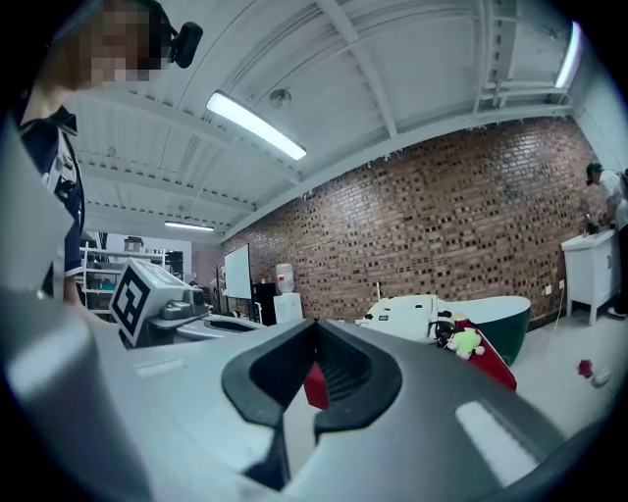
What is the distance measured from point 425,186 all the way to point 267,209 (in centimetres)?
278.8

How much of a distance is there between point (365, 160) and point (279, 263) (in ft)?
7.202

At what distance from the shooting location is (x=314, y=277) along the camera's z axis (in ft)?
7.142

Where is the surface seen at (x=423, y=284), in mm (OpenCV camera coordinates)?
(1128, 405, 1350)

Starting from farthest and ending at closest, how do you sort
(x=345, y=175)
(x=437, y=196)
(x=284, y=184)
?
1. (x=284, y=184)
2. (x=345, y=175)
3. (x=437, y=196)

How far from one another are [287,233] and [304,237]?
0.399 m

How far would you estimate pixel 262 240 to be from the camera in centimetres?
301.0

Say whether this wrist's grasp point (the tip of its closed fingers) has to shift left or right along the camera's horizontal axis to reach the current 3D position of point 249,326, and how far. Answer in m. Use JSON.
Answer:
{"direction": "left", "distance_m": 0.075}

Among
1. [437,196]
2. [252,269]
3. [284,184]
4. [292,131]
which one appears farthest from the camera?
[252,269]

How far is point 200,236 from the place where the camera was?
156.30 inches

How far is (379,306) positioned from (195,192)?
131.69 inches

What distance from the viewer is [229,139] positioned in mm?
1430

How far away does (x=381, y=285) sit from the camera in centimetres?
161.7

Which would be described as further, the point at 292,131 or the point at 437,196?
the point at 292,131

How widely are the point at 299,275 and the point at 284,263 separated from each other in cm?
41.6

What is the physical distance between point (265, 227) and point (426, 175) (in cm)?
287.2

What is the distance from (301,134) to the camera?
67.58 inches

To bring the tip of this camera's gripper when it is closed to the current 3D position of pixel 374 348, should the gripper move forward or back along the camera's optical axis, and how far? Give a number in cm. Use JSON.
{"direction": "back", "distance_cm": 4.9}

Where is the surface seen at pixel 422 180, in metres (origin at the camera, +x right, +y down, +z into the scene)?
(1.214, -0.763, 1.413)

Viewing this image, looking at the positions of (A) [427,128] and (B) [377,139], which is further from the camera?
(B) [377,139]

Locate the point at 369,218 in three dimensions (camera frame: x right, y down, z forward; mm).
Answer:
(649, -358, 1764)

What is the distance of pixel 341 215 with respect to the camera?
6.519ft

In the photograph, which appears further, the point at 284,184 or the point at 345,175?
the point at 284,184

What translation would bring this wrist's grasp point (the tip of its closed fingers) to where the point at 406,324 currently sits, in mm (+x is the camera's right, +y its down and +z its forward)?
(361, 254, 388)

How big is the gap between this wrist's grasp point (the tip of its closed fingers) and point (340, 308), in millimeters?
1979

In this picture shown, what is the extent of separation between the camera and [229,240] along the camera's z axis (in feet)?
13.293

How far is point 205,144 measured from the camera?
1.481 m
